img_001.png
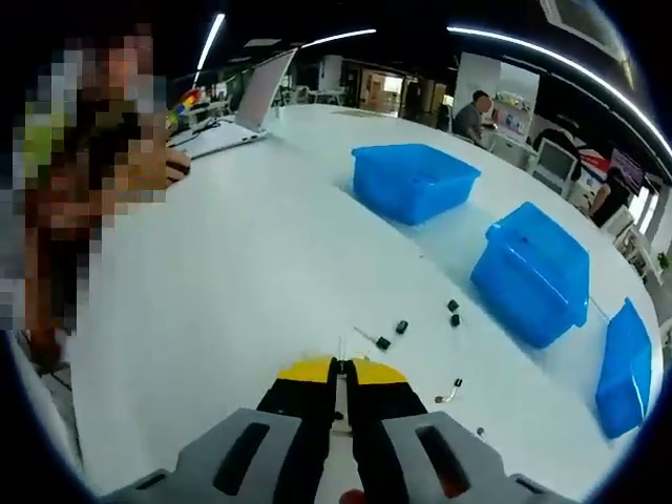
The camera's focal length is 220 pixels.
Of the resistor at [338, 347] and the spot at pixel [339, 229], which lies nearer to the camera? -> resistor at [338, 347]
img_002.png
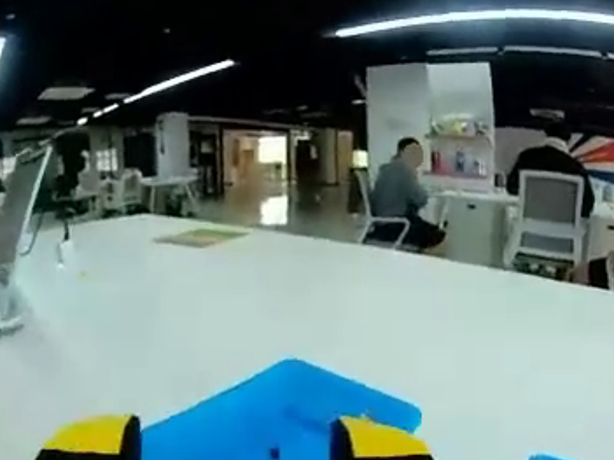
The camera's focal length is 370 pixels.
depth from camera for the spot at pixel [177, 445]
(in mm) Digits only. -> 199
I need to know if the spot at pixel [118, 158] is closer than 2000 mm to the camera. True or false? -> False.
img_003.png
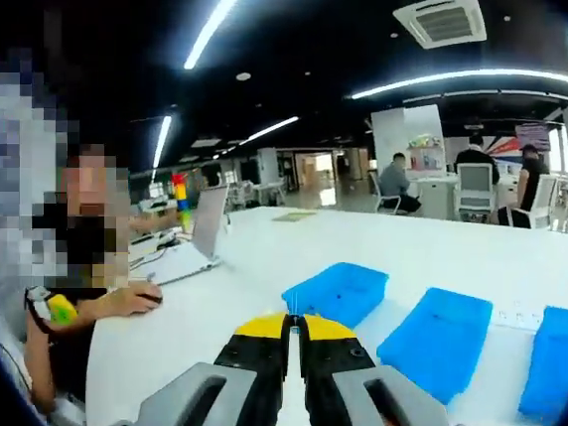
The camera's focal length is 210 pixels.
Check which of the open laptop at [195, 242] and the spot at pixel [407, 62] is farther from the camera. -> spot at pixel [407, 62]
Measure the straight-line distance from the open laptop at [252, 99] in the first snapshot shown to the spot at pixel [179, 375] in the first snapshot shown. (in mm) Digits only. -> 738
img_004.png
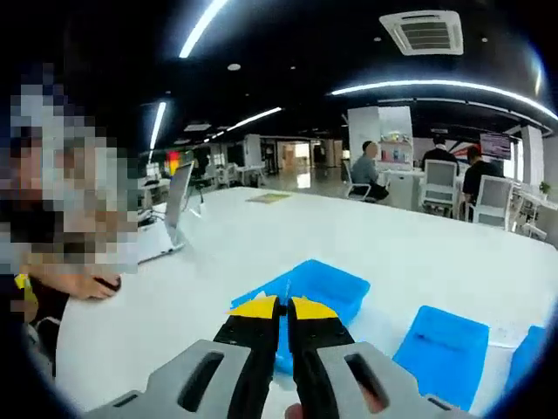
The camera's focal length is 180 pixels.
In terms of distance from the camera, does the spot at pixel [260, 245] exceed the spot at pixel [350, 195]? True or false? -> False.
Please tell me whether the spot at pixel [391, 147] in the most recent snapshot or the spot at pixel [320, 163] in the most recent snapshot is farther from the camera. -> spot at pixel [320, 163] in the most recent snapshot
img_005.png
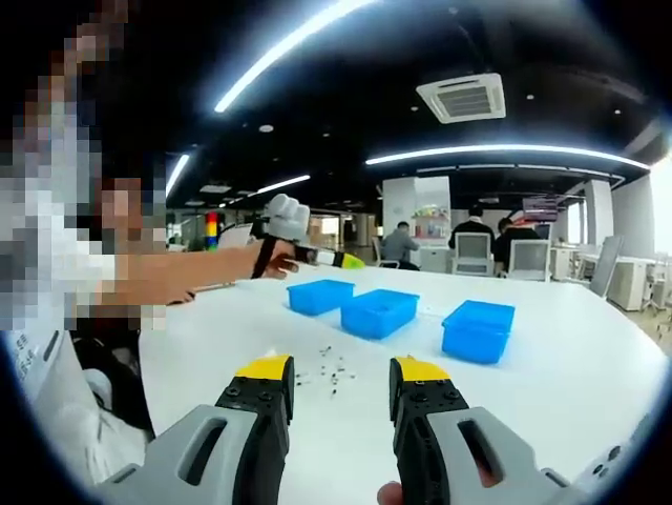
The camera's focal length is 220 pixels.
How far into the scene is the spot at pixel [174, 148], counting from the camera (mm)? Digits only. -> 2860
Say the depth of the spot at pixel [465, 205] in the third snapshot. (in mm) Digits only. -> 1699
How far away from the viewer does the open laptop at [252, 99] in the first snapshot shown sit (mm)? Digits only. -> 541
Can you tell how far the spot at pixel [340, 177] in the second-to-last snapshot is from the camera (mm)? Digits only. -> 4374
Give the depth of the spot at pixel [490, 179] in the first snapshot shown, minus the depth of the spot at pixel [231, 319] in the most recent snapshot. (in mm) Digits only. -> -77
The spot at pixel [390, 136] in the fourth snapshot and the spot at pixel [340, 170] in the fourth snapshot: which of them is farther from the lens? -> spot at pixel [340, 170] in the fourth snapshot
